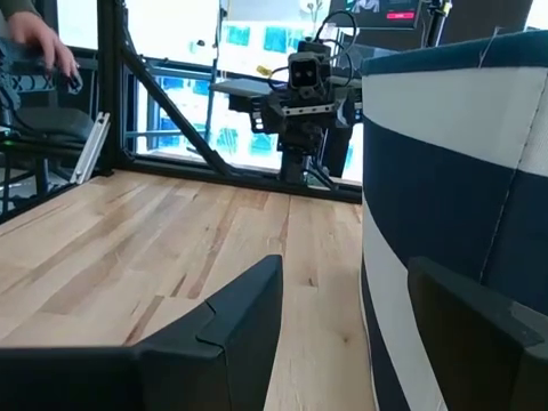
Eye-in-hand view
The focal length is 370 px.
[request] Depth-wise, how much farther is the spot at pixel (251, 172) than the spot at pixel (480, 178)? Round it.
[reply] 67 cm.
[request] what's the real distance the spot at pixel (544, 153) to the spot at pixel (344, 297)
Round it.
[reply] 35 cm.
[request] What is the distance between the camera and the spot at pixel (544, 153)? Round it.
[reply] 10 cm.
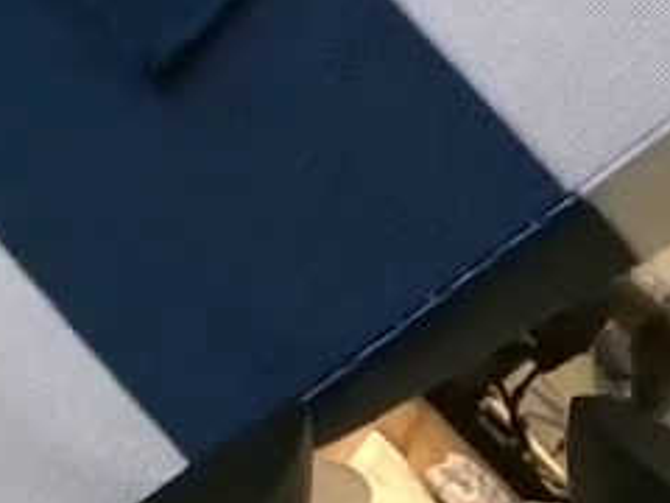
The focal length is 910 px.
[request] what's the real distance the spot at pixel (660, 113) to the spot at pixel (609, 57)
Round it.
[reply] 1 cm.
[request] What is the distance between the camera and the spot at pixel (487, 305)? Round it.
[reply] 12 cm.
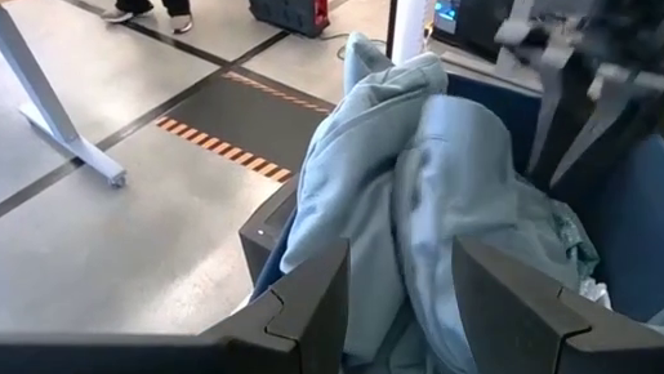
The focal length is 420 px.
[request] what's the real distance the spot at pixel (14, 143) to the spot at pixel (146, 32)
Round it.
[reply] 105 cm.
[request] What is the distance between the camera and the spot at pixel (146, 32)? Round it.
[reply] 259 cm.
